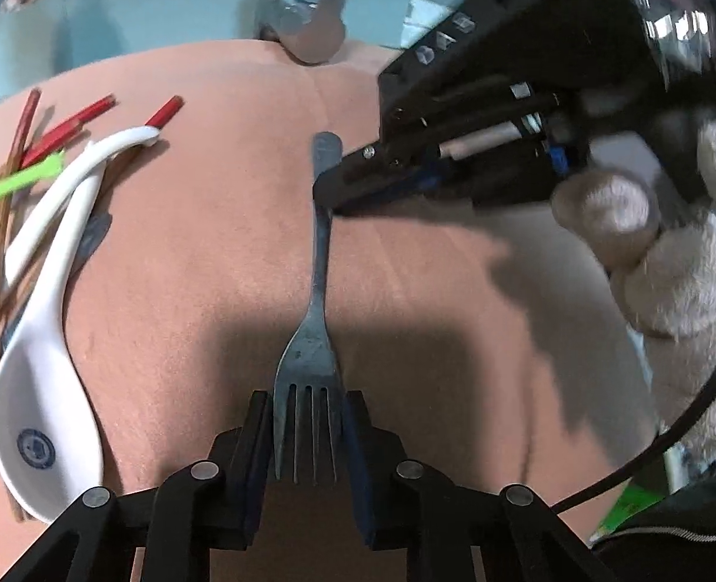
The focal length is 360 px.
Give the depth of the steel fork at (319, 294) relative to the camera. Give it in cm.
14.3
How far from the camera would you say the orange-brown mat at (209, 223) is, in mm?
142
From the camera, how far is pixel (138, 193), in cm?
13.6
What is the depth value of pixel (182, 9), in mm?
212
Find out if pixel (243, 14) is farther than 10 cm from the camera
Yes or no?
yes
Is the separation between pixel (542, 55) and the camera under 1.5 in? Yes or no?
no
